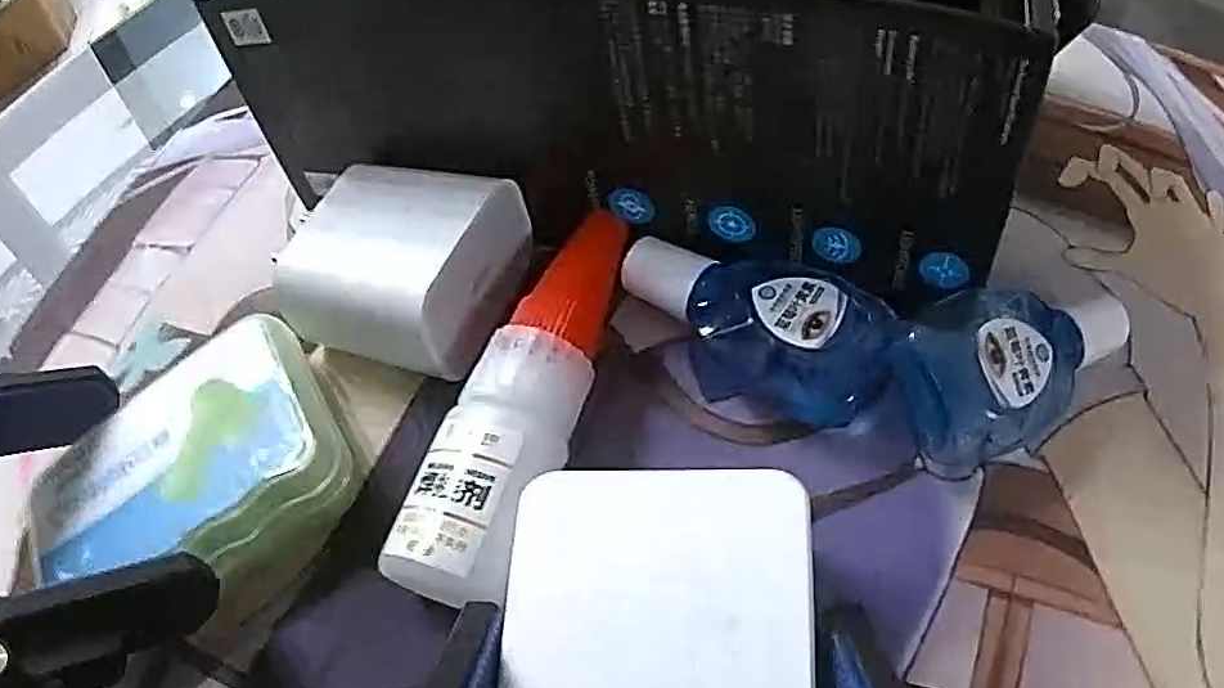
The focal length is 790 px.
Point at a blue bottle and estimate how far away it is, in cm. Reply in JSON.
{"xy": [790, 337], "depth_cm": 13.9}
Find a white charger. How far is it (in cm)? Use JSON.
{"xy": [404, 268], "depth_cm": 14.5}
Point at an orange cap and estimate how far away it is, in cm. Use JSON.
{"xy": [567, 302], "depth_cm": 14.9}
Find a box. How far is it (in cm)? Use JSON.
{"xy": [760, 30], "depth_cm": 11.2}
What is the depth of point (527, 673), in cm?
10.6
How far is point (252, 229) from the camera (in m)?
0.20
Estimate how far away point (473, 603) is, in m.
0.12
